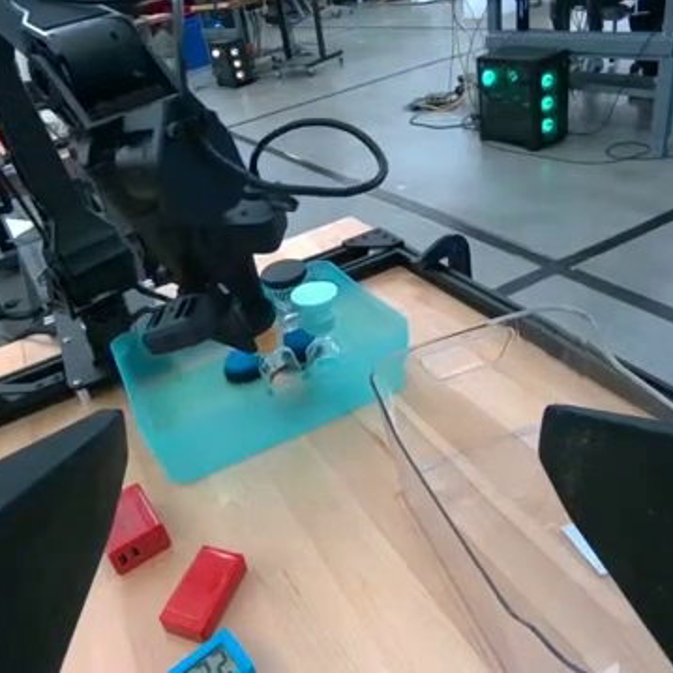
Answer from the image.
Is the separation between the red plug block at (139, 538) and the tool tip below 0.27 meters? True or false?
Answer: False.
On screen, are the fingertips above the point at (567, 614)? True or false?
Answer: True.
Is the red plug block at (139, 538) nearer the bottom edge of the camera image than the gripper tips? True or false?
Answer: True.
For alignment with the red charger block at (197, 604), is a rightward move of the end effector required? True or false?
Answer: False.
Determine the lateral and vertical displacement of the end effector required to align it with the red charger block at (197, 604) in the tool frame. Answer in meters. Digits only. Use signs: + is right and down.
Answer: [-0.069, 0.257]
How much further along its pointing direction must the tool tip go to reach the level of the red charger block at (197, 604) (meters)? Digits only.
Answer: 0.219
